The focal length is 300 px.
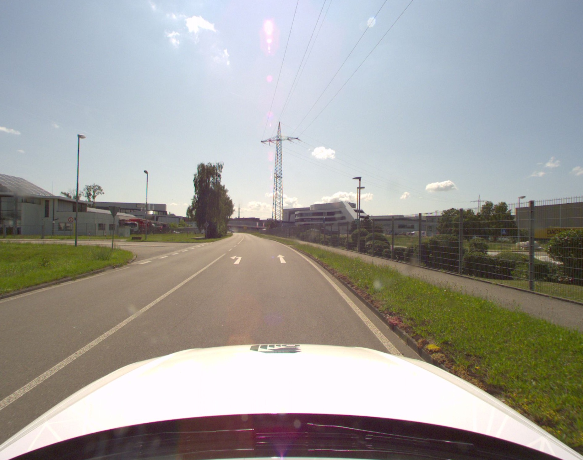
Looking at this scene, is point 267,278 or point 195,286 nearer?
point 195,286

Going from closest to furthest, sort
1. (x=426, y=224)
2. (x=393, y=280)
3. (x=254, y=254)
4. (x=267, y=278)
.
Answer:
(x=393, y=280), (x=267, y=278), (x=426, y=224), (x=254, y=254)

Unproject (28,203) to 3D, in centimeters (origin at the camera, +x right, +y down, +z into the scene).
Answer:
(-4369, -436, 4756)

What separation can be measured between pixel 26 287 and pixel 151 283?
9.94 ft

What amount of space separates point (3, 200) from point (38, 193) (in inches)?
675

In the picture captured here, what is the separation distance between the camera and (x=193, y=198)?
55.8m

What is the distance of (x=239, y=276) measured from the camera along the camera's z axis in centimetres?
1001

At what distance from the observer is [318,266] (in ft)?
42.0

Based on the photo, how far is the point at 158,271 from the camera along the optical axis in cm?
1143

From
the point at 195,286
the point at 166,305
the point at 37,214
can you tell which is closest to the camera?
the point at 166,305

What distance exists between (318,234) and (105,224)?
147ft

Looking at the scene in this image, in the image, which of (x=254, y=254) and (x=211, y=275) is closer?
(x=211, y=275)

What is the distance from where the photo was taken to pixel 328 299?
6799 millimetres

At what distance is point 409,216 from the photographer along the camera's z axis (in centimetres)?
1345

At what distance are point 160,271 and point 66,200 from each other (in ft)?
180

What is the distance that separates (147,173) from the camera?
3472 centimetres

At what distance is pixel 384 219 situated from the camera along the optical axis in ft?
52.7

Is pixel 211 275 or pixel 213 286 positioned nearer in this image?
pixel 213 286

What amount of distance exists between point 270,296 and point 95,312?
352cm

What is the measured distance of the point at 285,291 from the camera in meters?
7.57

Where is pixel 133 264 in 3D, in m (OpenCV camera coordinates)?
(-7.89, 1.68, 14.68)

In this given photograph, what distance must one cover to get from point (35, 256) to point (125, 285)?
10978 millimetres

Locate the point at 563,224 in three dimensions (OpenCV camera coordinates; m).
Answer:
(5.63, -0.11, 6.75)
